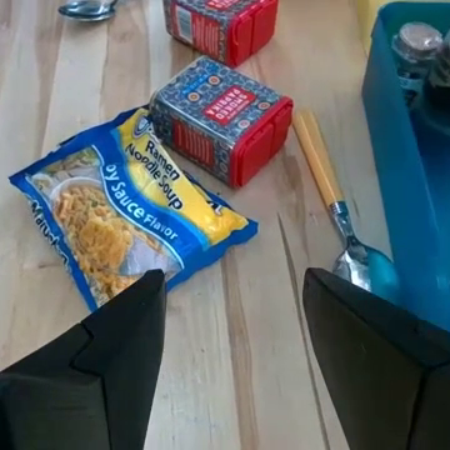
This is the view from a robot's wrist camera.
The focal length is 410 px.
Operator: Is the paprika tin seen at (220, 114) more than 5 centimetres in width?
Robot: yes
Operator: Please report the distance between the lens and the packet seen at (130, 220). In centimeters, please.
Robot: ~24.8 centimetres
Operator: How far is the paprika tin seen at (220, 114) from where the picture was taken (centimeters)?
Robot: ~27.8 centimetres
